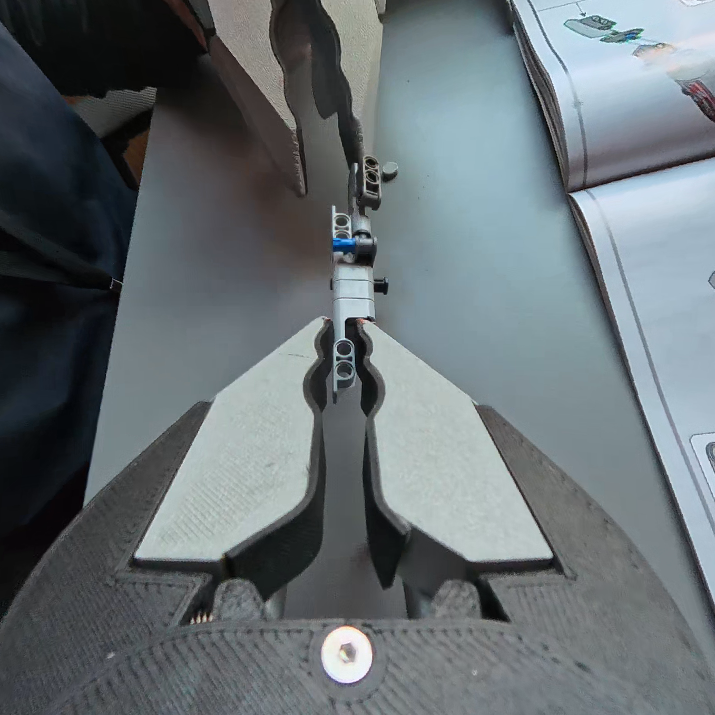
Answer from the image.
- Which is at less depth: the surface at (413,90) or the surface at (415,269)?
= surface at (415,269)
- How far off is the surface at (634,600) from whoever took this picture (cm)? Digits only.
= 6
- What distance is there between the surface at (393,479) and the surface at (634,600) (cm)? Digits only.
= 4
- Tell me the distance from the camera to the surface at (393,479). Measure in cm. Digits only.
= 8
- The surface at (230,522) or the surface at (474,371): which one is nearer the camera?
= surface at (230,522)
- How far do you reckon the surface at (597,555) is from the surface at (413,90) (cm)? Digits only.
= 25
